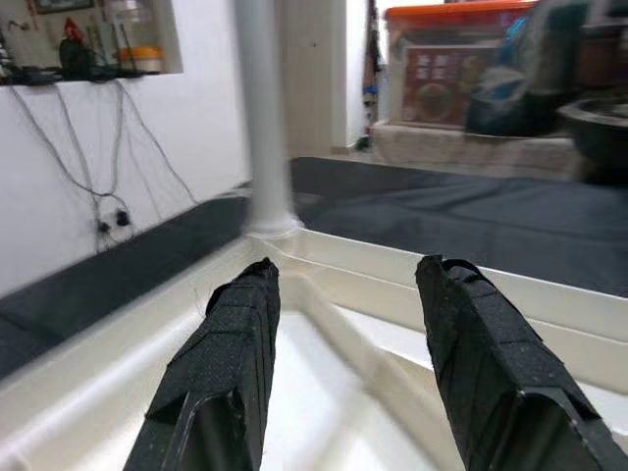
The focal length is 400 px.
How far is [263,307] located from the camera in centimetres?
8.3

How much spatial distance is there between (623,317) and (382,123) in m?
0.92

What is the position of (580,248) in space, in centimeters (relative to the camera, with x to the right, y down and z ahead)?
(26.2, 1.7, 38.7)

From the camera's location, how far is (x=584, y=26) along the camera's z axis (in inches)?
33.98

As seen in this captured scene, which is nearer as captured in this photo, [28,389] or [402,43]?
[28,389]

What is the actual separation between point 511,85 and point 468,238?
2.142ft

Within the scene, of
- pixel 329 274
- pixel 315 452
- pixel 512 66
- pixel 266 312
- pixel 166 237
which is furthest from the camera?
pixel 512 66

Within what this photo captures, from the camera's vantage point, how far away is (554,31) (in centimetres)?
86.2

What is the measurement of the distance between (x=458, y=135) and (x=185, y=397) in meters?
1.01

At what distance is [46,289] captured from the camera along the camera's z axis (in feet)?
1.16

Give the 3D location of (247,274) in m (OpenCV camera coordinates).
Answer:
(-0.016, 0.010, 0.097)

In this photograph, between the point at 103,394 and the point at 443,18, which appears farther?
the point at 443,18

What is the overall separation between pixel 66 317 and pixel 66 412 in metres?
0.11

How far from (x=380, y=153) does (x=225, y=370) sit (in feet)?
3.44

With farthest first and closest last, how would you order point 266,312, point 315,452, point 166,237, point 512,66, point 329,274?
point 512,66, point 166,237, point 329,274, point 315,452, point 266,312

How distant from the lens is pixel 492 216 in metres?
0.47

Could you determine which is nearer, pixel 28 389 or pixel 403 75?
pixel 28 389

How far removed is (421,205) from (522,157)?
549mm

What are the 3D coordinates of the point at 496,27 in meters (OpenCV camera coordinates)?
(0.409, -0.457, 0.886)

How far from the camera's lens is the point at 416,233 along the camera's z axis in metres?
0.43

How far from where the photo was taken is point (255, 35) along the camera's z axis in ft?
0.94

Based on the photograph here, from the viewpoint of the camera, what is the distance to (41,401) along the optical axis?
8.76 inches

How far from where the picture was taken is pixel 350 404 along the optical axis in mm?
225
